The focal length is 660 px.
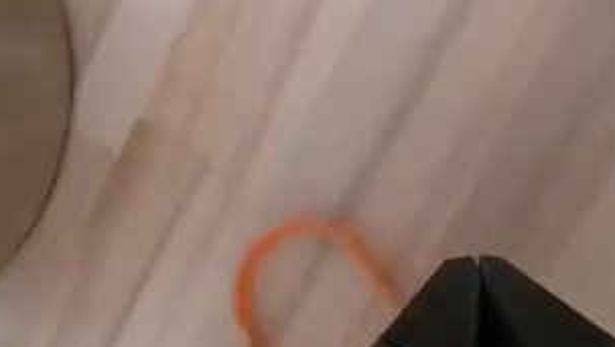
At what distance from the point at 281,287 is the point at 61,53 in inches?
3.63

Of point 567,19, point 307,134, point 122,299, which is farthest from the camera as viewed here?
point 122,299

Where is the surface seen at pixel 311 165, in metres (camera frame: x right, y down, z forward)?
(0.002, -0.002, 0.172)

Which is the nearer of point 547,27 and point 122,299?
point 547,27

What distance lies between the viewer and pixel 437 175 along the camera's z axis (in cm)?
15.8

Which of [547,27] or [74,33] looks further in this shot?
[74,33]

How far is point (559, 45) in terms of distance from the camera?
146 millimetres

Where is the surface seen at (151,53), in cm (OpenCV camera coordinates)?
(-4.2, -3.3, 19.3)

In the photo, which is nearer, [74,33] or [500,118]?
[500,118]

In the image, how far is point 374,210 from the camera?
164 millimetres

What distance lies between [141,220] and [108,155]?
2.1 centimetres

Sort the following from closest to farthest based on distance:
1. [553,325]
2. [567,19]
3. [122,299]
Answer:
[553,325], [567,19], [122,299]

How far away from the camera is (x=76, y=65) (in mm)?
203

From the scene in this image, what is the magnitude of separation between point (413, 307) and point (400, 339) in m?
0.01

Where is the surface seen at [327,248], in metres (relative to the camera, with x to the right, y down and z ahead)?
(0.006, 0.019, 0.169)

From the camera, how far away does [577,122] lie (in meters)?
0.14

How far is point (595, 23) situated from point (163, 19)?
0.12 metres

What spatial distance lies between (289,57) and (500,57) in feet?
0.18

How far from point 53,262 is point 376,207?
10.1 centimetres

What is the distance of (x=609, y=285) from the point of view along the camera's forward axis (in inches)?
5.51

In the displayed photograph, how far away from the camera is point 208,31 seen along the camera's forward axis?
18.5 cm

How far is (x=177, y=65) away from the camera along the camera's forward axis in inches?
7.44

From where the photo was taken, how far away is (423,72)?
0.523ft
